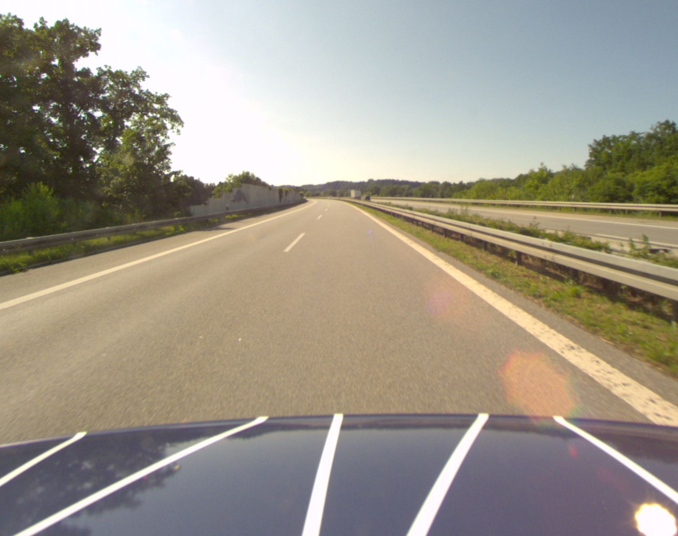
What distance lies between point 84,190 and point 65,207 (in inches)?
1111

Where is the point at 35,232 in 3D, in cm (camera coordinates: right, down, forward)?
(-1119, -135, 1570)

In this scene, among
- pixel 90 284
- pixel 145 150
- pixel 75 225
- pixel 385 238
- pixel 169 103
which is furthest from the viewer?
pixel 169 103

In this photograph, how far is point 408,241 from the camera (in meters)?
14.9

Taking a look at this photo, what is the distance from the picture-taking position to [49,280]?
974 centimetres

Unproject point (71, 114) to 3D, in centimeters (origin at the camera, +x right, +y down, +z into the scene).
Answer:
(-2777, -1586, 4232)

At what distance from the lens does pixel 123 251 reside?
1472 cm

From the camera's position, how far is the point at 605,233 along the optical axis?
17.4 meters

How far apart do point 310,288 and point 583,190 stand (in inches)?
1431

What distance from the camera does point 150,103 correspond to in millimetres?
49472

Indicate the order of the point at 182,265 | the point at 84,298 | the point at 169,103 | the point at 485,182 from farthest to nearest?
the point at 485,182 > the point at 169,103 > the point at 182,265 > the point at 84,298

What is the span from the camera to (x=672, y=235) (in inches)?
621

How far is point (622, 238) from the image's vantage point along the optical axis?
50.8ft

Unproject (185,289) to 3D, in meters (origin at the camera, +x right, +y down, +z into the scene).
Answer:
(-2.89, 0.37, 8.18)

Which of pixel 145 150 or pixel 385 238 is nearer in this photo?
pixel 385 238

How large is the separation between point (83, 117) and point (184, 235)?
118 ft

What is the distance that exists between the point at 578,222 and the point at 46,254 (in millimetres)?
23537

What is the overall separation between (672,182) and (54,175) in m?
49.1

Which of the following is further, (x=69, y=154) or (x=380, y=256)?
(x=69, y=154)

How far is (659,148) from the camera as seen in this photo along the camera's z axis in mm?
64657

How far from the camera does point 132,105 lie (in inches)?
1877

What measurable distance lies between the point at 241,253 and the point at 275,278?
437 centimetres
